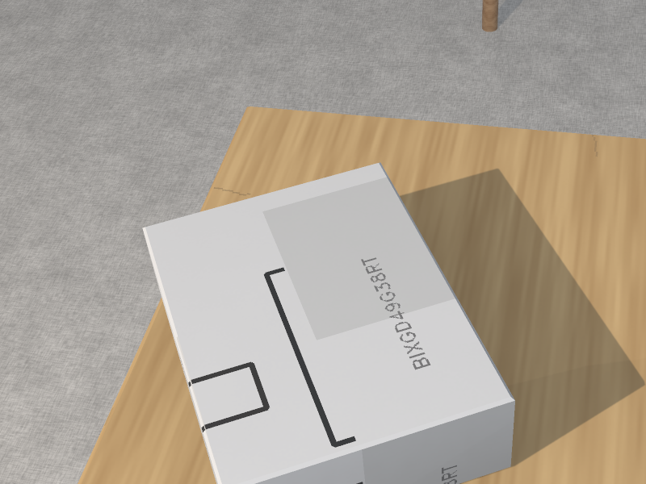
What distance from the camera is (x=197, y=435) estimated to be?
0.28 meters

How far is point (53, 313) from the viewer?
5.115 ft

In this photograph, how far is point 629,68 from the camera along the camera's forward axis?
6.074 ft

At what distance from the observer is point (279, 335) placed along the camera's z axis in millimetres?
270

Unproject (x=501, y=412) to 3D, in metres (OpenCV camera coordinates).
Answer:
(0.041, 0.039, 0.252)

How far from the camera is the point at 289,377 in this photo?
10.24 inches

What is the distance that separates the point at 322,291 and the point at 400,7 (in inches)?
71.71

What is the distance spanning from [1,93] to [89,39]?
203mm

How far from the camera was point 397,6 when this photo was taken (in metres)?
2.04

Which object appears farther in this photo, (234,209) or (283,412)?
(234,209)

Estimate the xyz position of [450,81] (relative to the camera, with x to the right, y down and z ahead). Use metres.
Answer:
(0.216, -0.274, 1.867)

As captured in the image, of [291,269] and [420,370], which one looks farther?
[291,269]

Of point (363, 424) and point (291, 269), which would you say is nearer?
point (363, 424)

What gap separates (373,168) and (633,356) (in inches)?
3.44

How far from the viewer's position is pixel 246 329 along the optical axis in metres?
0.27

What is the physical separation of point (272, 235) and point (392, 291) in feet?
0.13

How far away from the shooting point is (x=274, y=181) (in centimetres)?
35.3

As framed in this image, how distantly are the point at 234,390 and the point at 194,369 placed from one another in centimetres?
1.2

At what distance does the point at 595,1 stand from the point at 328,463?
1.89 m

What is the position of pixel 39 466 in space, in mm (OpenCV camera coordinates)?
(-356, 282, 1375)

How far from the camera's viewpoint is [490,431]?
0.26 m
